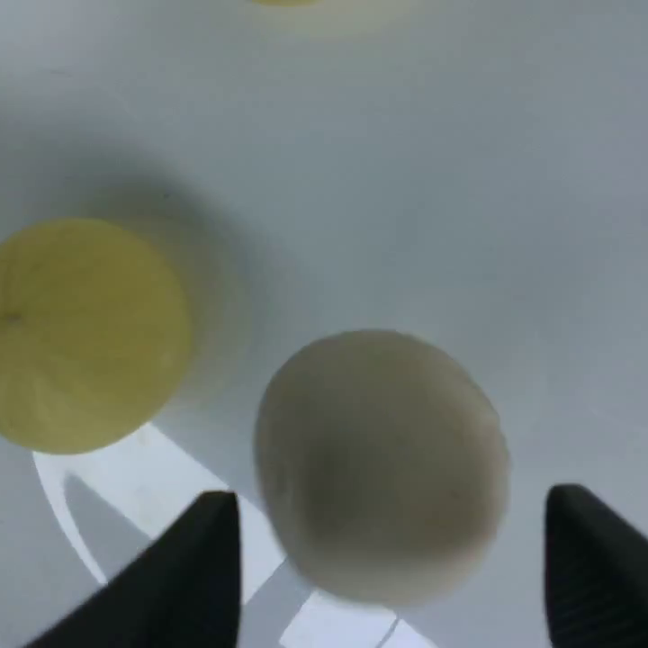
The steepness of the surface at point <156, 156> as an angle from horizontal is 0 degrees.
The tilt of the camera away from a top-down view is 22 degrees.
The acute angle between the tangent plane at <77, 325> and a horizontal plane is 21 degrees.
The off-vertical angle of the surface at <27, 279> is 57 degrees.
